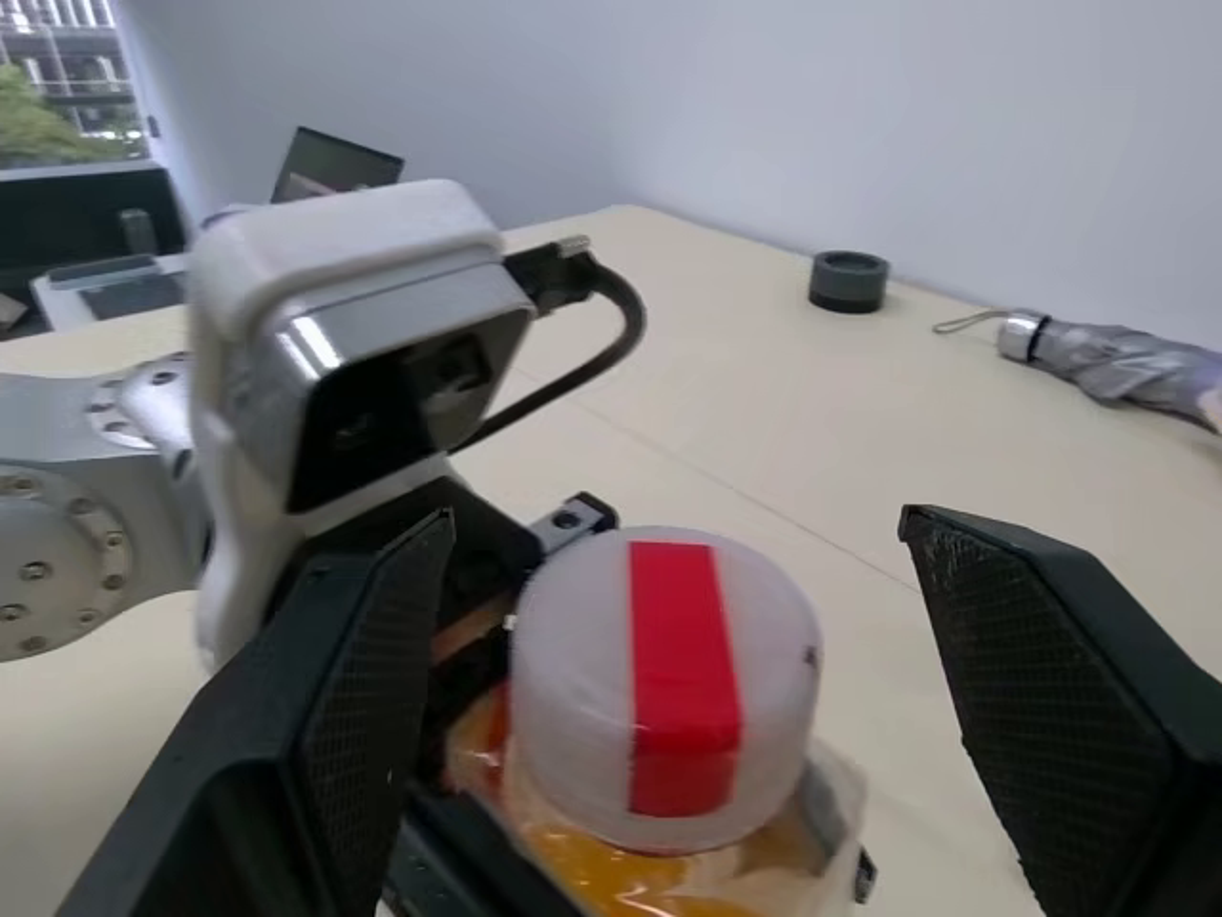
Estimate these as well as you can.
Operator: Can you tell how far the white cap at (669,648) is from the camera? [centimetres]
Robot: The white cap at (669,648) sits about 9.9 centimetres away.
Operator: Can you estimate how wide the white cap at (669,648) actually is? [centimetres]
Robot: Just about 4.0 centimetres.
